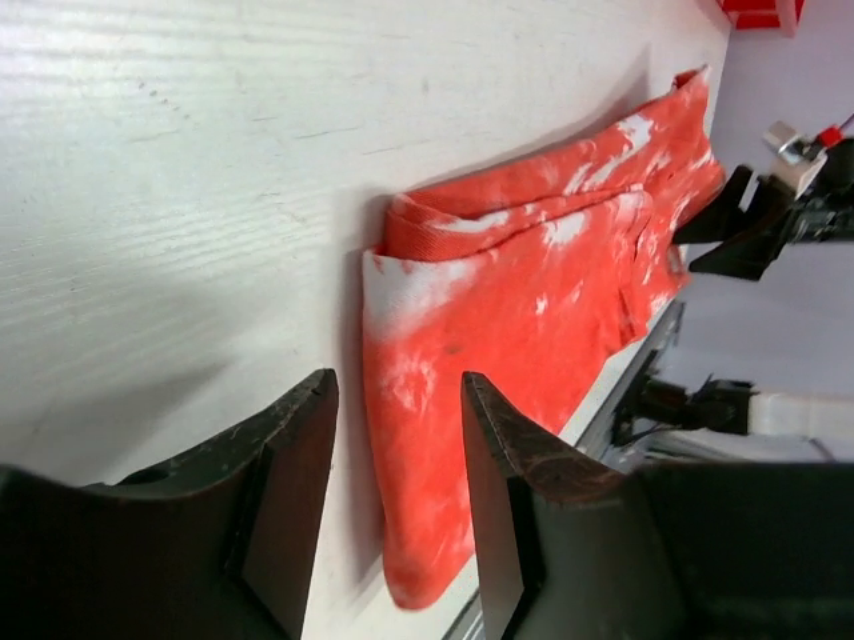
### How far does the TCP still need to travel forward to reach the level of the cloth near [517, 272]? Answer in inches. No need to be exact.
Around 4 inches to go.

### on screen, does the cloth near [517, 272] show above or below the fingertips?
The cloth near [517, 272] appears above the fingertips in the shot.

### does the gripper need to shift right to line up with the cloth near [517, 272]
yes

